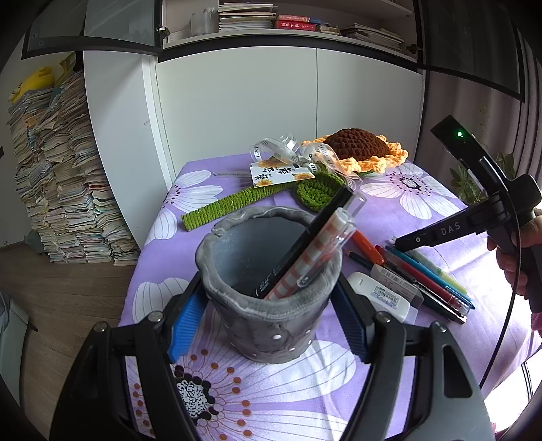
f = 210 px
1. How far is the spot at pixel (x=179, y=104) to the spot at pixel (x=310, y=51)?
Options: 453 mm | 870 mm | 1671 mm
453 mm
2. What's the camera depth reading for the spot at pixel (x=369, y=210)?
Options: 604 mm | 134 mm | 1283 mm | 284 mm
284 mm
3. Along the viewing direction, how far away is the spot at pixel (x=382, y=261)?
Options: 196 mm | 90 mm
196 mm
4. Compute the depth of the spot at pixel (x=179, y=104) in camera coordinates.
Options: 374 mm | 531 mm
531 mm
